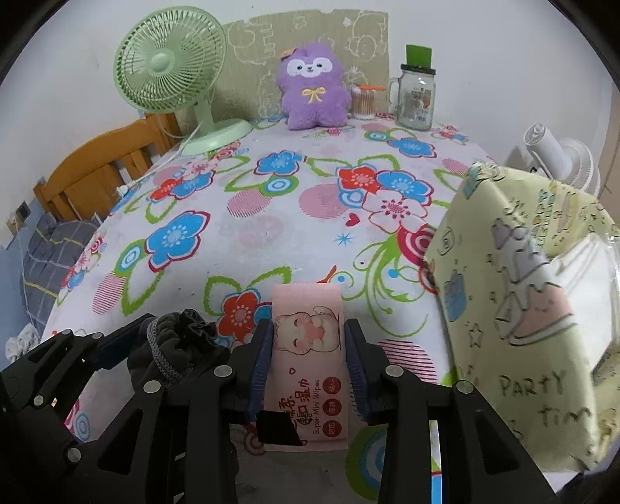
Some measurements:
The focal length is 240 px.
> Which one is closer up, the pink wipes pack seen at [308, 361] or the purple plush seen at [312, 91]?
pink wipes pack
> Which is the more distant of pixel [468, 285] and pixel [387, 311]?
pixel [387, 311]
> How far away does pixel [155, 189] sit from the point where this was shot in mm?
332
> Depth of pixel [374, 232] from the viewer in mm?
213
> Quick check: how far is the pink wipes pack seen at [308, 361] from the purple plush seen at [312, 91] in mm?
453
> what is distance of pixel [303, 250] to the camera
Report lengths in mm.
206
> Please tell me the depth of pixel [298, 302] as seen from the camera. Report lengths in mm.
131
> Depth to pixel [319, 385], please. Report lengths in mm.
106
